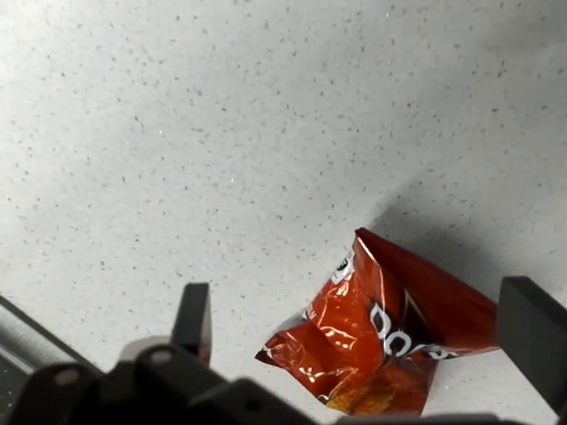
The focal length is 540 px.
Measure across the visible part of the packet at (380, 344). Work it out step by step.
Real size ≈ 10.5 cm
Edges: (337, 409), (433, 265)
Size in the image = √((433 - 337)² + (409 - 265)²) = 173 px
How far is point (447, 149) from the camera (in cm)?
31.5
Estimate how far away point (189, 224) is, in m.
0.340
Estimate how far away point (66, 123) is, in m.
0.312
